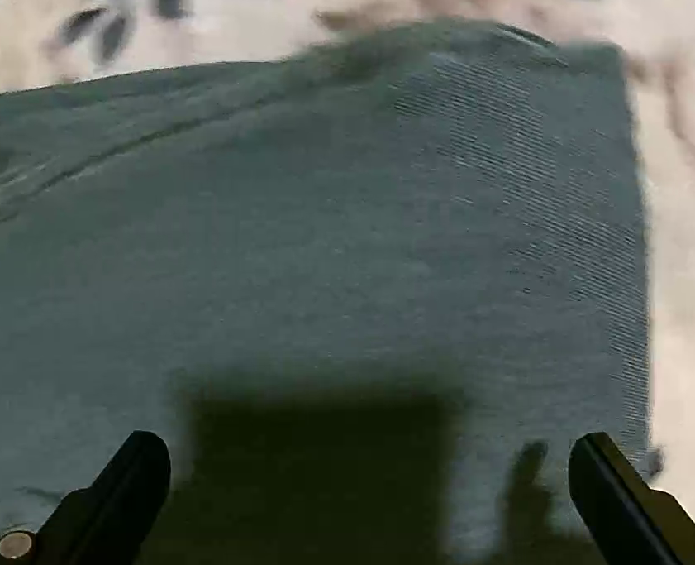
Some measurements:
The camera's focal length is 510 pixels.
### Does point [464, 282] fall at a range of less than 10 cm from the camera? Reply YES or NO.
NO

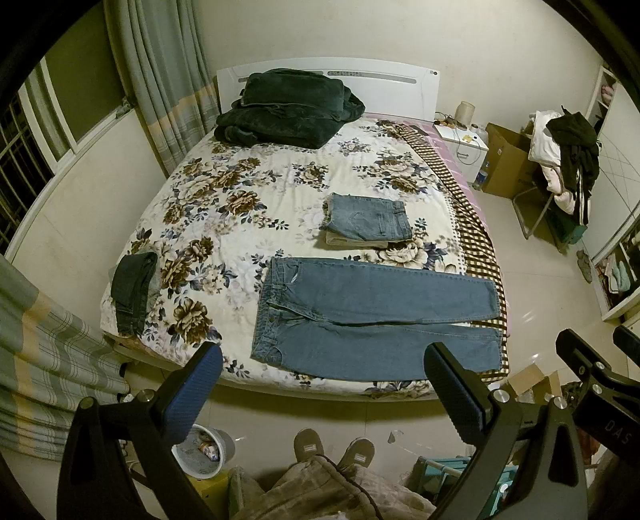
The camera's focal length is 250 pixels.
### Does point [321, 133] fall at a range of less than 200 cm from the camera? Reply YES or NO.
YES

